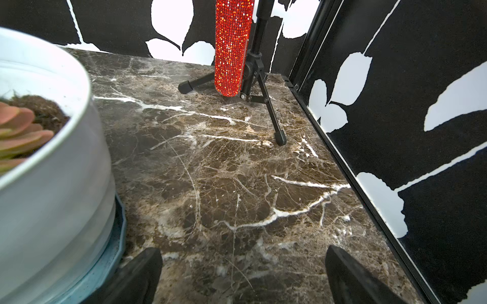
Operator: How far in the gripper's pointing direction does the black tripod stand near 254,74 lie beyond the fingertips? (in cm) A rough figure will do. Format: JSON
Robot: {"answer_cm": 22}
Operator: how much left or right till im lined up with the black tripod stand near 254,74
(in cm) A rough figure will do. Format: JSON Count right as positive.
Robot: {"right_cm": 2}
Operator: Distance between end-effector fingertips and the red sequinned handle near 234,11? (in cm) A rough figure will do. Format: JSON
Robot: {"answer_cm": 19}
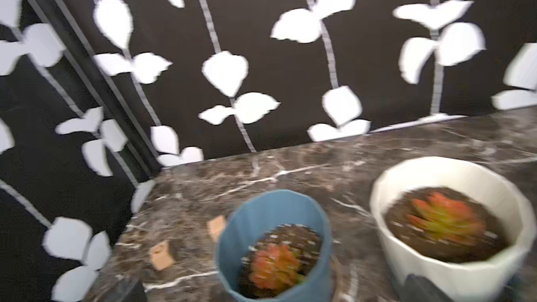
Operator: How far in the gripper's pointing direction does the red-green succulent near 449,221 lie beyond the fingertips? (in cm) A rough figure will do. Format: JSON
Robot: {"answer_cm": 15}
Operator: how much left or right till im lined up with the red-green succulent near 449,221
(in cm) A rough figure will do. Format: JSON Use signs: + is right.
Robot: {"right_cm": 19}
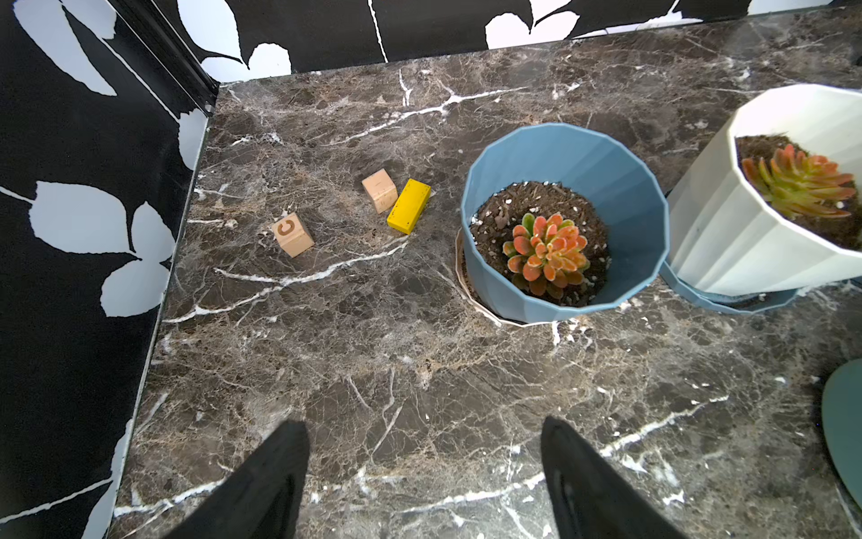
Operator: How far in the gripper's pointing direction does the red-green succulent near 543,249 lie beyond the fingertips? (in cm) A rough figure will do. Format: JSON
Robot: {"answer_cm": 14}
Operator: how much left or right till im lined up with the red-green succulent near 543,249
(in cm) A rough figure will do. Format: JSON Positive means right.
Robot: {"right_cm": 9}
